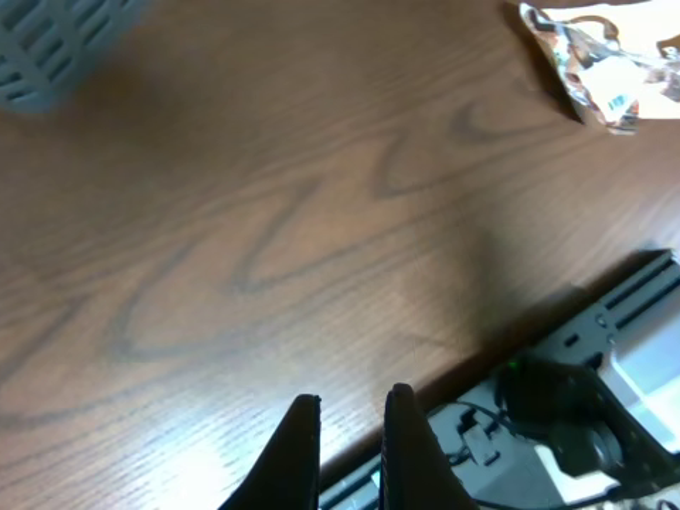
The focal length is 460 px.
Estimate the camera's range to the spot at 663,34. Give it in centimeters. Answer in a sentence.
The spot at 663,34 is at a depth of 46.9 centimeters.

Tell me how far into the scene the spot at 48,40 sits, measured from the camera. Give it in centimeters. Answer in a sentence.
In camera coordinates, the spot at 48,40 has a depth of 24.6 centimeters.

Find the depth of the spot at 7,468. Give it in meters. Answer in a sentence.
In this image, the depth of the spot at 7,468 is roughly 0.298 meters.

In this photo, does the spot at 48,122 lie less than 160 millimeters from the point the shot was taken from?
No

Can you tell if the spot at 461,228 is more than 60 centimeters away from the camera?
No

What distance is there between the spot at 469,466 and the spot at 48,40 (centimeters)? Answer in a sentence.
The estimated distance from the spot at 48,40 to the spot at 469,466 is 39.4 centimeters.

